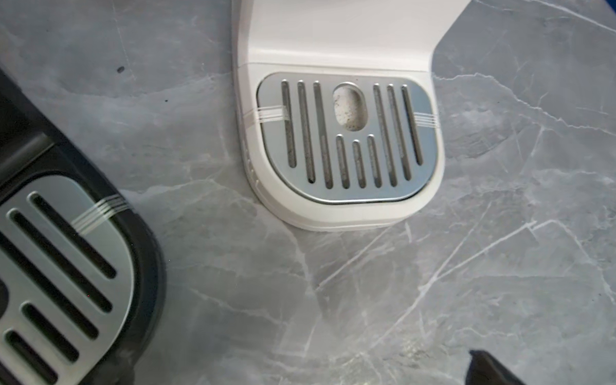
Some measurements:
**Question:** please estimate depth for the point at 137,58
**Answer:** 19.4 cm

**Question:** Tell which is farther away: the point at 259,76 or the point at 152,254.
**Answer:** The point at 259,76

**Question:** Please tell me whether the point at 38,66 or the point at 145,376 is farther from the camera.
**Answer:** The point at 38,66

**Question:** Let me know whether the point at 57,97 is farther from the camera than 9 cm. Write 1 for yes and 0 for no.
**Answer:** 1

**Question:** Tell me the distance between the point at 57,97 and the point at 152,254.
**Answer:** 9.9 cm

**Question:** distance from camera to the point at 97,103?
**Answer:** 18.2 cm

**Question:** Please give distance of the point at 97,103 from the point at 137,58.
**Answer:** 3.3 cm

